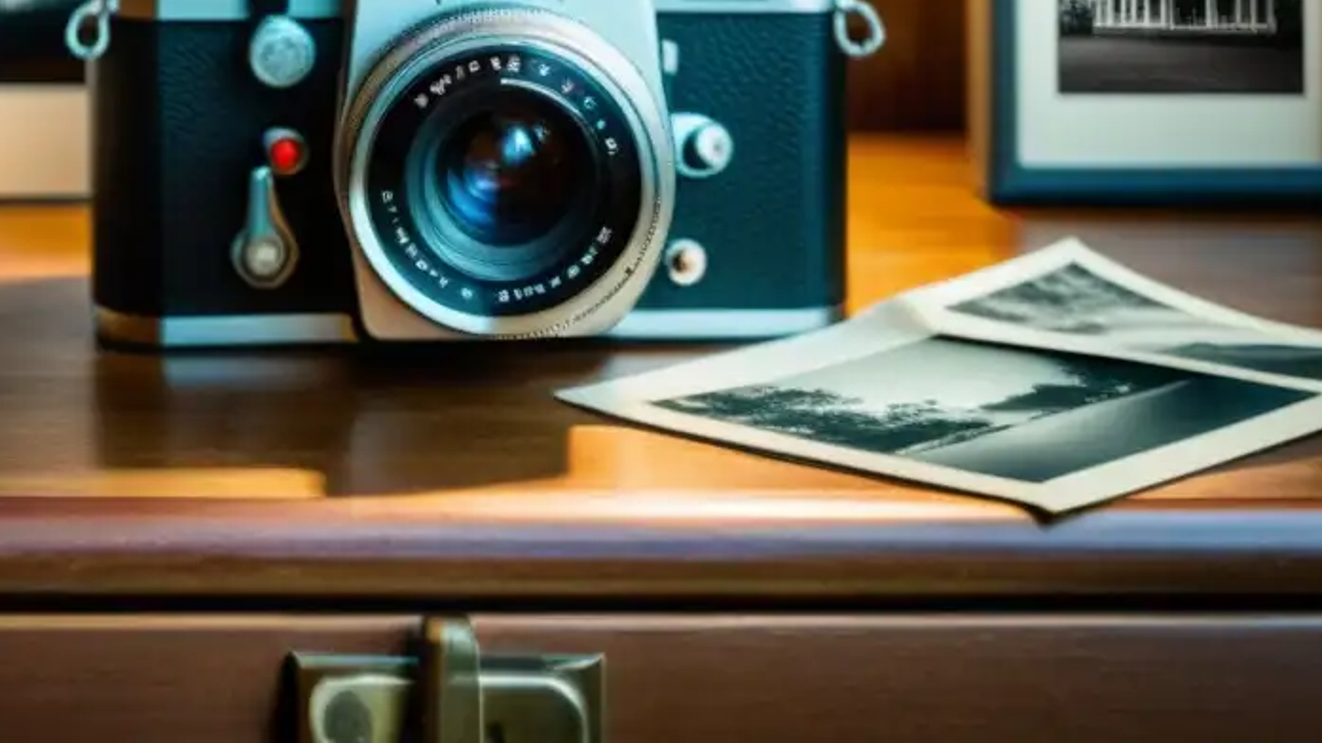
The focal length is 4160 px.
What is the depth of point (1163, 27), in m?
0.874
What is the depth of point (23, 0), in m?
0.885
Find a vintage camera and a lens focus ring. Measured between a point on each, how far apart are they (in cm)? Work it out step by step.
Vintage camera: pixel (471, 90), depth: about 73.1 cm
Lens focus ring: pixel (507, 175), depth: about 74.9 cm
Offset across the image: about 1.7 cm
Depth offset = 74.9 - 73.1 = 1.8 cm
Distance = sqrt(offset across the image^2 + depth offset^2) = sqrt(1.7^2 + 1.8^2) = 2.5 cm
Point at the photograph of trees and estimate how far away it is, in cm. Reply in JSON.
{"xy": [991, 408], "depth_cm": 72.5}
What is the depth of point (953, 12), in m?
0.919
